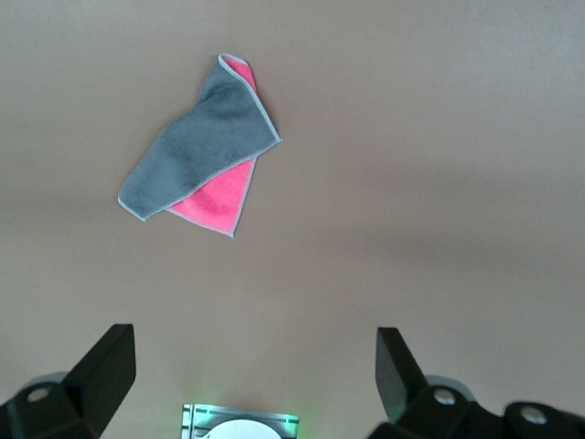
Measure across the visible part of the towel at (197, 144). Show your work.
Real size ≈ 13.0 cm
Edges: (170, 124), (249, 182)
Apparent size = √((249 - 170)² + (182 - 124)²) = 98 px
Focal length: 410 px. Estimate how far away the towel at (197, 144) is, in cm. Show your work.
Depth = focal length · real size / apparent size = 410 · 13.0 / 98 = 54.4 cm
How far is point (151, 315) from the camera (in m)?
0.638
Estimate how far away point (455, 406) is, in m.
0.100
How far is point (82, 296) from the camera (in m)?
0.630
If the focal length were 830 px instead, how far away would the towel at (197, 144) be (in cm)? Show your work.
Depth = focal length · real size / apparent size = 830 · 13.0 / 98 = 110.1 cm
